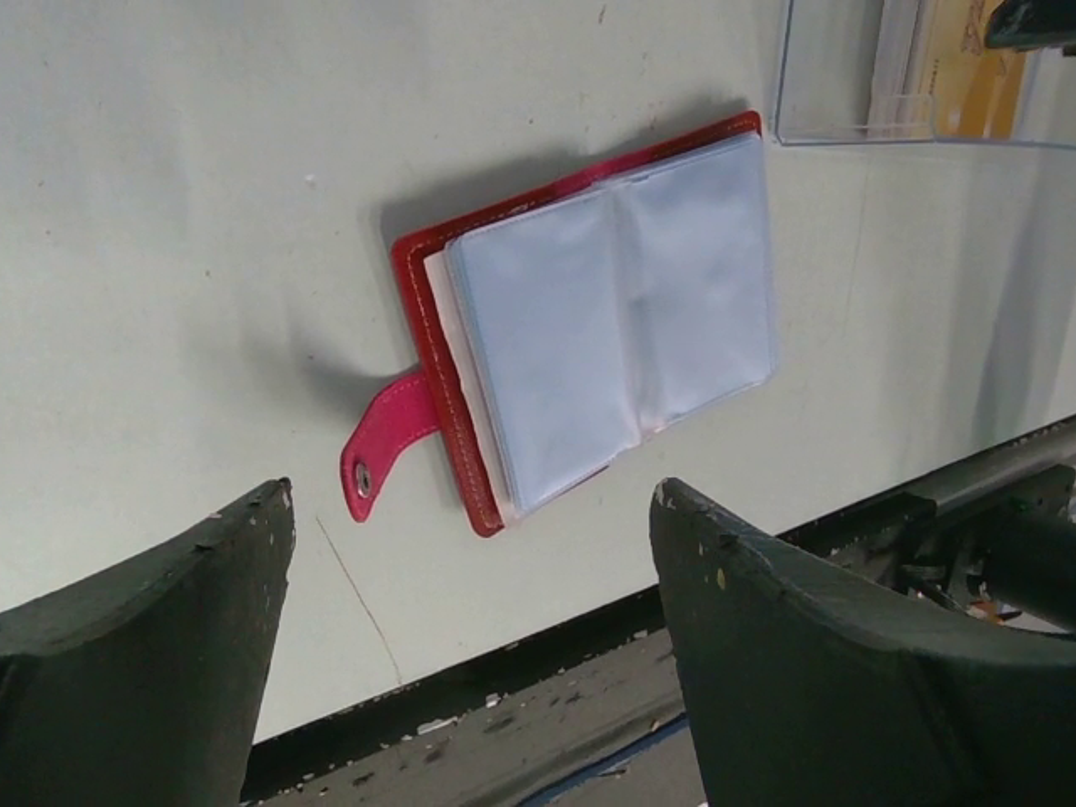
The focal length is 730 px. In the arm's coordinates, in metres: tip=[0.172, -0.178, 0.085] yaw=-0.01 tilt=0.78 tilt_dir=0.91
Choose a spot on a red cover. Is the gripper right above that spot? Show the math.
Red cover: at (426, 242)
Spot straight below the gripper: (335, 406)
Error right in the picture: about 0.027 m
Error up in the picture: about 0.047 m
Picture right, in the arm's axes = (cos(yaw), sin(yaw)) = (cos(-0.01), sin(-0.01)) = (1.000, -0.010)
Picture up, in the arm's axes = (-sin(yaw), cos(yaw)) = (0.010, 1.000)
Move = error right * picture right + error up * picture up = 0.027 * (1.000, -0.010) + 0.047 * (0.010, 1.000) = (0.027, 0.047) m
Goal = tip + move = (0.172, -0.178) + (0.027, 0.047) = (0.199, -0.131) m
Distance to move = sqrt(0.027^2 + 0.047^2) = 0.054 m
Lined up (within 0.02 m)? 0.054 >= 0.02, so no
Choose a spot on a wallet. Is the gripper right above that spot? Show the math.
Wallet: at (589, 293)
Spot straight below the gripper: (335, 406)
Error right in the picture: about 0.084 m
Error up in the picture: about 0.029 m
Picture right, in the arm's axes = (cos(yaw), sin(yaw)) = (cos(-0.01), sin(-0.01)) = (1.000, -0.010)
Picture up, in the arm's axes = (-sin(yaw), cos(yaw)) = (0.010, 1.000)
Move = error right * picture right + error up * picture up = 0.084 * (1.000, -0.010) + 0.029 * (0.010, 1.000) = (0.084, 0.028) m
Goal = tip + move = (0.172, -0.178) + (0.084, 0.028) = (0.256, -0.150) m
Distance to move = sqrt(0.084^2 + 0.028^2) = 0.089 m
Lined up (within 0.02 m)? 0.089 >= 0.02, so no
